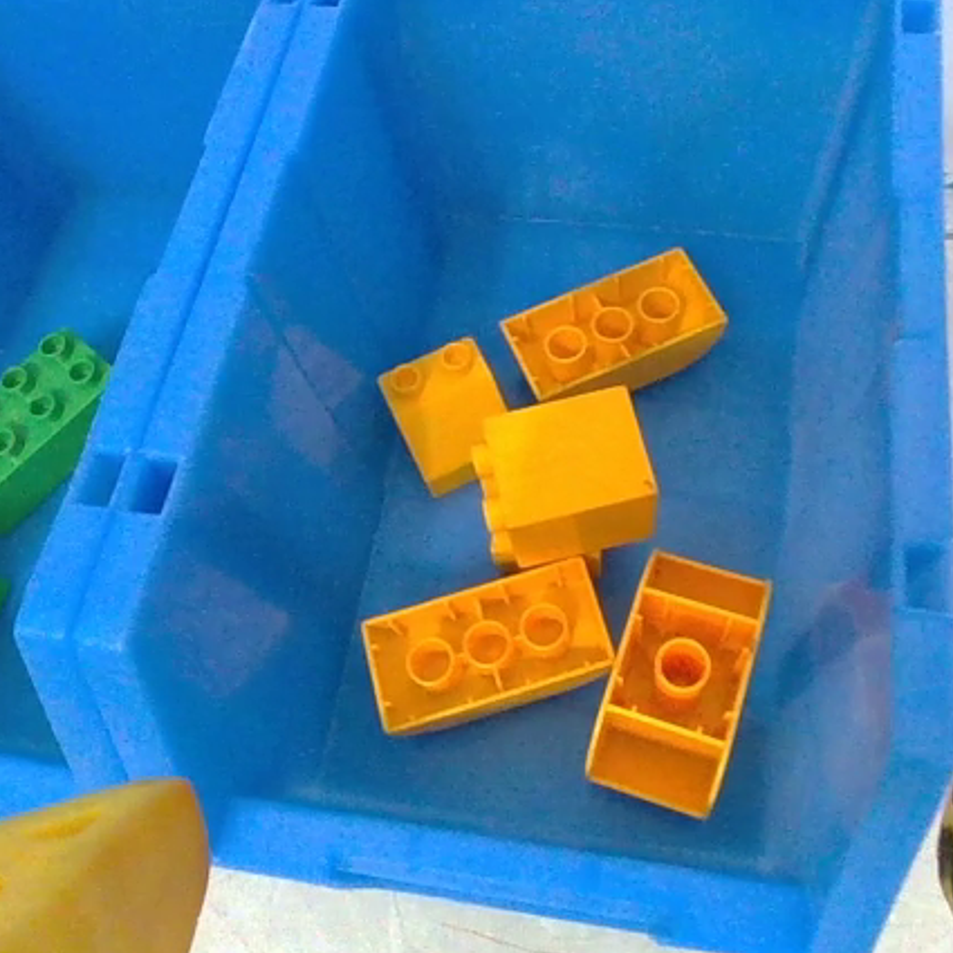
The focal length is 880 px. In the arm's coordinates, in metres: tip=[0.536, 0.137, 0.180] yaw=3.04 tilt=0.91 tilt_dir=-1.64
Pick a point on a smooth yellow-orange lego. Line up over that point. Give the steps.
Smooth yellow-orange lego: at (505, 644)
Spot straight below the gripper: (592, 870)
Error right in the picture ~ -0.023 m
Error up in the picture ~ 0.058 m
Picture right, in the arm's axes = (cos(yaw), sin(yaw)) = (cos(3.04), sin(3.04)) = (-0.995, 0.101)
Picture up, in the arm's axes = (-sin(yaw), cos(yaw)) = (-0.101, -0.995)
Move = error right * picture right + error up * picture up = -0.023 * (-0.995, 0.101) + 0.058 * (-0.101, -0.995) = (0.017, -0.060) m
New position = tip + move = (0.536, 0.137) + (0.017, -0.060) = (0.553, 0.077) m
Length of the move = sqrt(0.017**2 + (-0.060)**2) = 0.062 m
Lined up before the move (within 0.02 m)? 0.062 >= 0.02, so no
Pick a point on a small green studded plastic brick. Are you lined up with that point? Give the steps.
Small green studded plastic brick: at (12, 445)
Spot straight below the gripper: (592, 870)
Error right in the picture ~ -0.178 m
Error up in the picture ~ 0.124 m
Picture right, in the arm's axes = (cos(yaw), sin(yaw)) = (cos(3.04), sin(3.04)) = (-0.995, 0.101)
Picture up, in the arm's axes = (-sin(yaw), cos(yaw)) = (-0.101, -0.995)
Move = error right * picture right + error up * picture up = -0.178 * (-0.995, 0.101) + 0.124 * (-0.101, -0.995) = (0.165, -0.141) m
New position = tip + move = (0.536, 0.137) + (0.165, -0.141) = (0.701, -0.004) m
Length of the move = sqrt(0.165**2 + (-0.141)**2) = 0.217 m
Lined up (within 0.02 m)? 0.217 >= 0.02, so no
